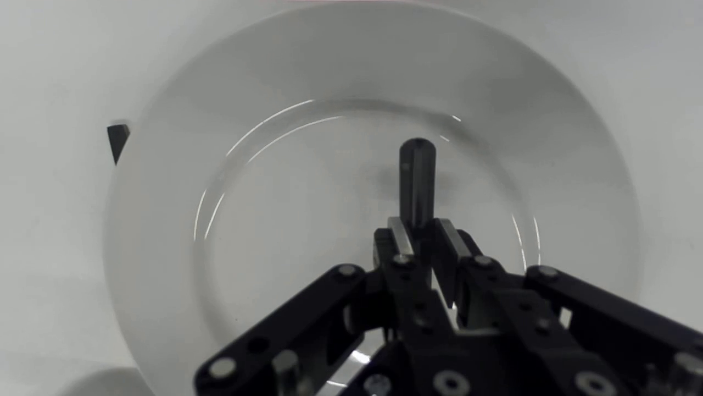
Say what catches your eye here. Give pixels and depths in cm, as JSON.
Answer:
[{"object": "fork", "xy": [418, 173], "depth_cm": 16.4}]

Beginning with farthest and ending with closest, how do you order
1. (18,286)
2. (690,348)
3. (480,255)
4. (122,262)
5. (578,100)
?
(18,286) > (122,262) > (578,100) > (480,255) > (690,348)

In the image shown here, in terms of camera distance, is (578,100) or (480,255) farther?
(578,100)

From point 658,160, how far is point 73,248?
320 millimetres

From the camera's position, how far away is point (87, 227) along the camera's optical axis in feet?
0.713

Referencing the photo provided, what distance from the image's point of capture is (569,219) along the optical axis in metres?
0.187

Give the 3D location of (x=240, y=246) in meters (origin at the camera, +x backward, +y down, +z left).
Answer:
(-0.208, 0.027, 0.058)

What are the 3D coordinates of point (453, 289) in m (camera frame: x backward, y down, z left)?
(-0.137, 0.034, -0.039)

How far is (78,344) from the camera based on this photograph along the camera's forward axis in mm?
235

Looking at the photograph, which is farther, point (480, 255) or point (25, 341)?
point (25, 341)

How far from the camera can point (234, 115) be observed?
0.188 meters

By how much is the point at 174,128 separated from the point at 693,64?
0.249 meters

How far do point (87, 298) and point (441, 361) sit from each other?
0.766 ft

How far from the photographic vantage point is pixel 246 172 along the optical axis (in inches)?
7.81

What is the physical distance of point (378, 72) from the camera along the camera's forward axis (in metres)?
0.181

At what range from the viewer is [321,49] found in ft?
0.583

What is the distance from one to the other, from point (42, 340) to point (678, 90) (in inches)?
14.95

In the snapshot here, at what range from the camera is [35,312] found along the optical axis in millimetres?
232
